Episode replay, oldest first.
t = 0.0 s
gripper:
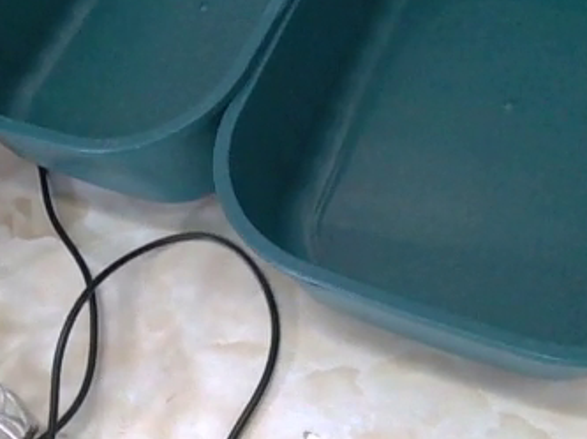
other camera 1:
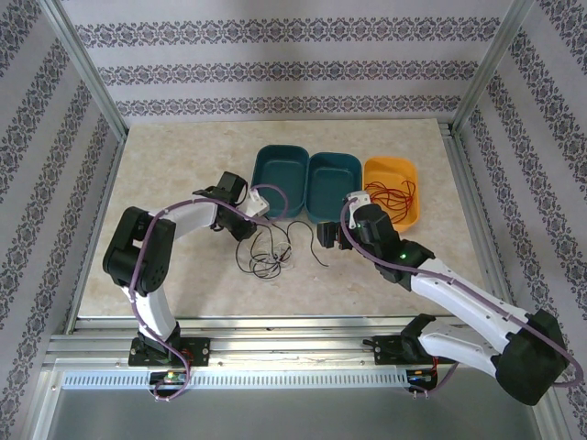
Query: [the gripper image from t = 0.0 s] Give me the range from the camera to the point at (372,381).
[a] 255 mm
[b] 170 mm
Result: [a] 255 mm
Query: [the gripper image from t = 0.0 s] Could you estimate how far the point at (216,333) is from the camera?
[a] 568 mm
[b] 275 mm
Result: [b] 275 mm
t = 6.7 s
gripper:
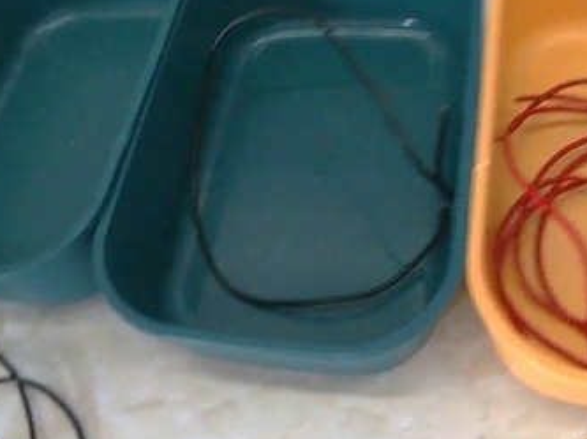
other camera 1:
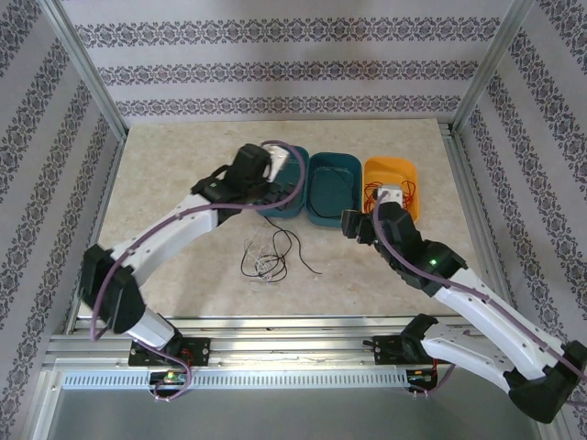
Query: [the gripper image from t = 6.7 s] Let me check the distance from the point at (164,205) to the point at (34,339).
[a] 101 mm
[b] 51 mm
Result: [a] 101 mm
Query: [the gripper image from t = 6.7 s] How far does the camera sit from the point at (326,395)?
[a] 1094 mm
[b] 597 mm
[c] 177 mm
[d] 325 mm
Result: [d] 325 mm
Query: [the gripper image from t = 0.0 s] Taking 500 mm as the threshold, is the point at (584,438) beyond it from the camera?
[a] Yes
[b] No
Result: [b] No
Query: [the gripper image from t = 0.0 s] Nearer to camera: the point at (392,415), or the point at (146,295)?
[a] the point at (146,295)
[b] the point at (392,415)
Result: [b] the point at (392,415)
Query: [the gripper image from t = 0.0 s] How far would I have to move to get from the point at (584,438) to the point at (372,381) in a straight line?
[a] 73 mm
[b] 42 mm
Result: [a] 73 mm
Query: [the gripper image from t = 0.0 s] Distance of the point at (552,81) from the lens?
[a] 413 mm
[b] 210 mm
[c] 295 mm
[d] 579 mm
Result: [c] 295 mm
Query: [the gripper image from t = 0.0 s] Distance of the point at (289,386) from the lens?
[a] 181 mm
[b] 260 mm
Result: [b] 260 mm
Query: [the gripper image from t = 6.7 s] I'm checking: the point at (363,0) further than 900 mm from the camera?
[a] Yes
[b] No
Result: [b] No
